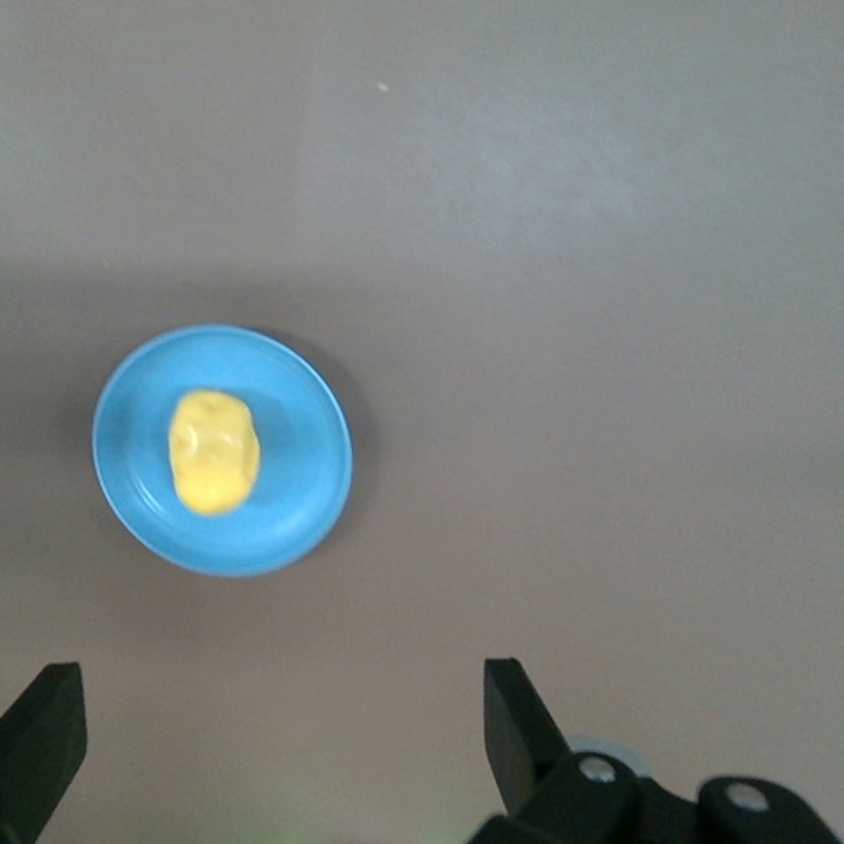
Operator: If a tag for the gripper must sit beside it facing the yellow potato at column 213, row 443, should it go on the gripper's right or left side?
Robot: Left.
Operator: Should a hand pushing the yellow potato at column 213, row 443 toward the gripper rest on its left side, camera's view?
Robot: Yes.
